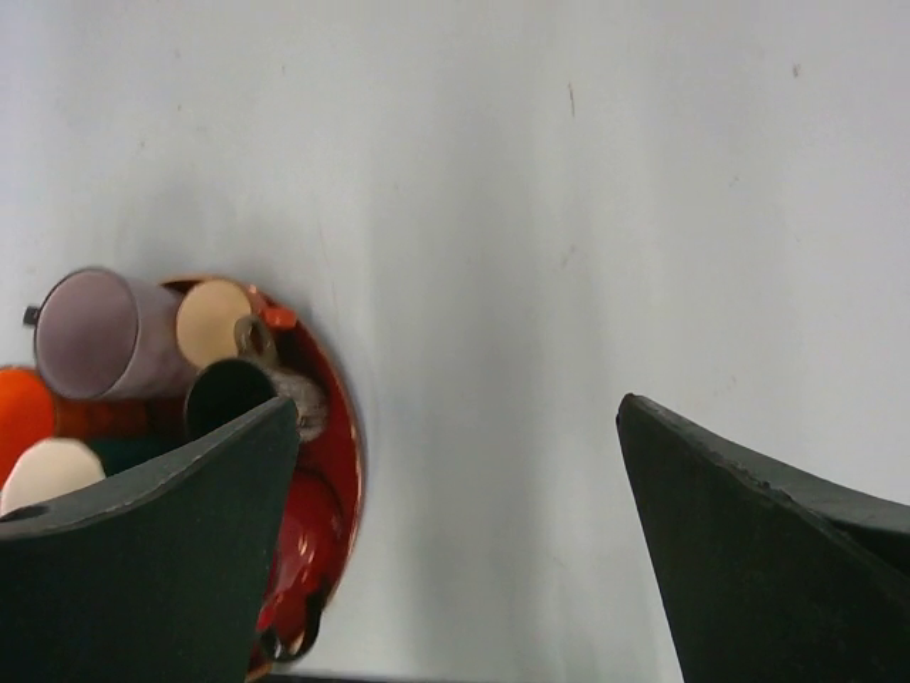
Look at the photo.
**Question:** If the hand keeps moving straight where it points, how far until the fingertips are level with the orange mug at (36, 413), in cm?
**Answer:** 12.7

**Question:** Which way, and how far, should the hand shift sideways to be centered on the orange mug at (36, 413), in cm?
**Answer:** left: 30.0

